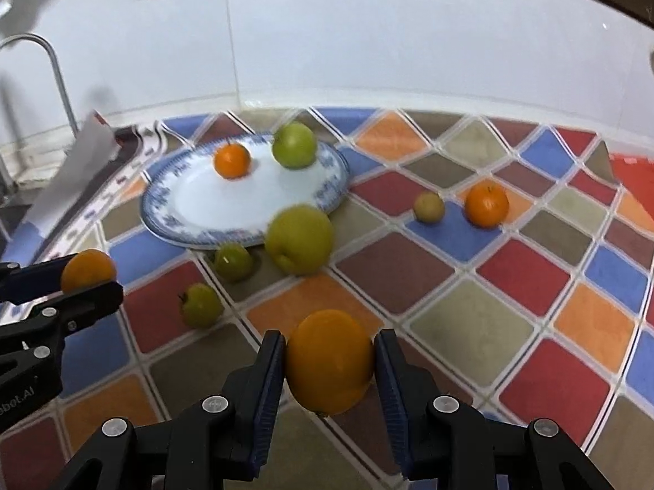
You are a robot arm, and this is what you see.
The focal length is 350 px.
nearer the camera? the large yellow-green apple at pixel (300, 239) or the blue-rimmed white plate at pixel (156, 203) large yellow-green apple
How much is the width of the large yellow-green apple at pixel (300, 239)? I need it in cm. 4.9
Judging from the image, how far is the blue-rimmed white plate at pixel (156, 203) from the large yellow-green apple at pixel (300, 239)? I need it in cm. 18.3
